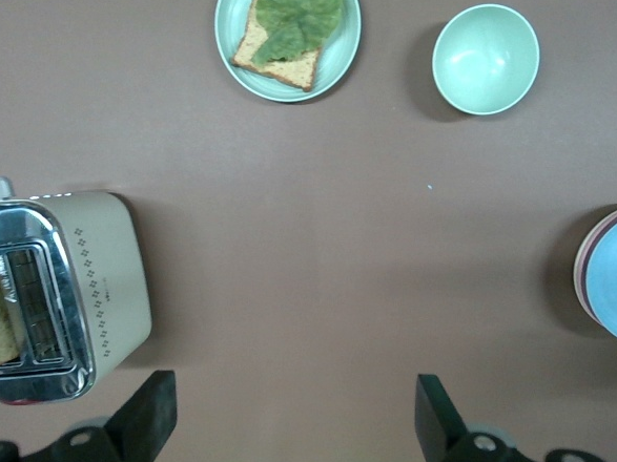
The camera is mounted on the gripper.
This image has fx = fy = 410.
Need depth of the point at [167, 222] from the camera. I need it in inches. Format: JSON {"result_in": 25.1}
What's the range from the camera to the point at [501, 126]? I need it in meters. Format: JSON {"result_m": 0.578}
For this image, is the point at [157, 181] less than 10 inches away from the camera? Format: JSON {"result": false}
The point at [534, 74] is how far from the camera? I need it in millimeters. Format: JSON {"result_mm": 520}
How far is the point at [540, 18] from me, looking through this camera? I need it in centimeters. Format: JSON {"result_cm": 55.3}
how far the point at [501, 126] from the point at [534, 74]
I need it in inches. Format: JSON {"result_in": 3.2}
